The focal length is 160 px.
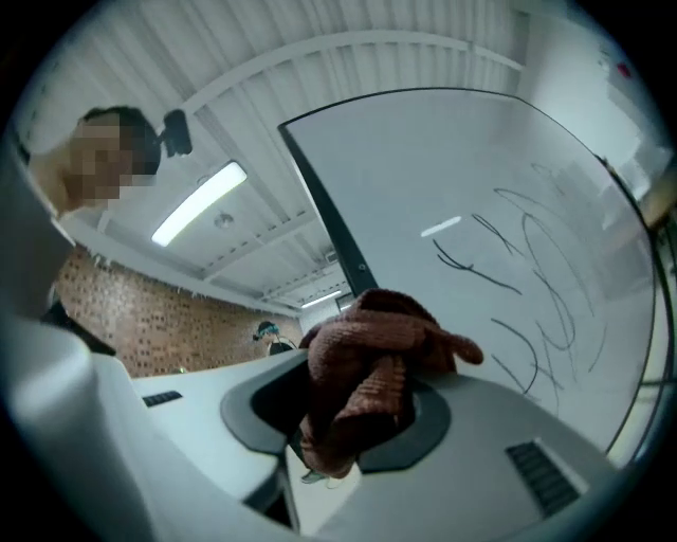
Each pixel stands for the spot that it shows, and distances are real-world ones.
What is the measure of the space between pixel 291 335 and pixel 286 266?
2117mm

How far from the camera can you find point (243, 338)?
2383 millimetres

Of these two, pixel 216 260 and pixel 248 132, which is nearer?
pixel 248 132

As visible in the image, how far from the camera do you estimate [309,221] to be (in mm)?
1946

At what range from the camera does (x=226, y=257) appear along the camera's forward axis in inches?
82.04

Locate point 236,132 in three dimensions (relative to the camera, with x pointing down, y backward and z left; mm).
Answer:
(-1113, -953, 807)

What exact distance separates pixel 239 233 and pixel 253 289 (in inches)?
64.59

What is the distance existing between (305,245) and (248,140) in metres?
1.75

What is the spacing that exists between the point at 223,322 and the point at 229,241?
124.4 centimetres

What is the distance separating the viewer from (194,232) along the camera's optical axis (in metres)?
1.54

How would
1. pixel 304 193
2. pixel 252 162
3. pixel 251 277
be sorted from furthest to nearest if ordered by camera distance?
pixel 251 277
pixel 304 193
pixel 252 162

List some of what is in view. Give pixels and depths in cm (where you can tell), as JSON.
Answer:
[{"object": "whiteboard", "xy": [465, 170]}, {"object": "reddish-brown cloth", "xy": [373, 344], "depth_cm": 8.1}]

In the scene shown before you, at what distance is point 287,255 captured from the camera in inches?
105.91

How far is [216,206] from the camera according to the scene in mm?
1441

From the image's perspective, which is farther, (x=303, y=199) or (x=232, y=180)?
(x=303, y=199)

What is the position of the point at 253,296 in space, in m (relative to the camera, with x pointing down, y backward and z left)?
(0.600, -3.156, 1.723)

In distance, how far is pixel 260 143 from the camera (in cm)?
112.0

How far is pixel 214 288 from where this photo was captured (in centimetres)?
221.9
